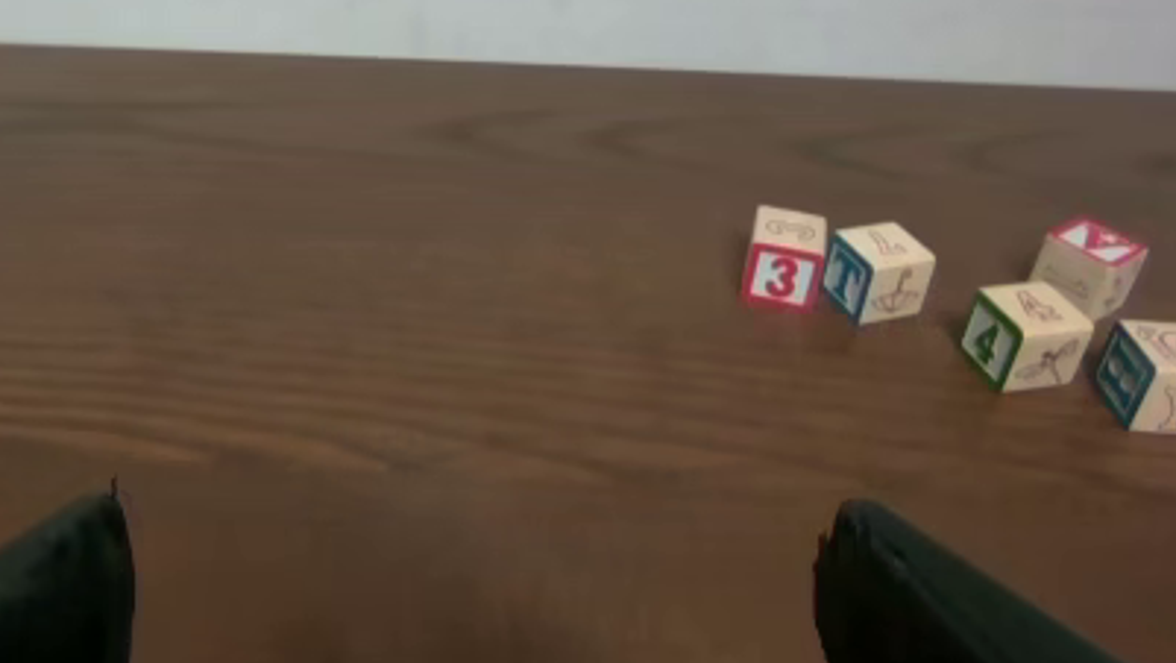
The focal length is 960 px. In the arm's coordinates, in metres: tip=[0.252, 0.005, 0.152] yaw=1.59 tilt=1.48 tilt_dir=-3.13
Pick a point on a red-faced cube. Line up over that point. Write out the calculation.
Red-faced cube: pixel (1089, 256)
Going straight down, the gripper lands: below the image
Gap right in the image ≈ 0.250 m
Gap up in the image ≈ 0.251 m
Image right, in the arm's axes = (cos(yaw), sin(yaw)) = (cos(1.59), sin(1.59)) = (-0.019, 1.000)
Image up, in the arm's axes = (-sin(yaw), cos(yaw)) = (-1.000, -0.019)
Move = gap right × image right + gap up × image up = 0.250 × (-0.019, 1.000) + 0.251 × (-1.000, -0.019) = (-0.256, 0.245) m
Target = tip + move = (0.252, 0.005) + (-0.256, 0.245) = (-0.004, 0.250) m
Distance to move = √((-0.256)² + 0.245²) = 0.354 m
Lined up before the move (within 0.02 m)? 0.354 ≥ 0.02, so no
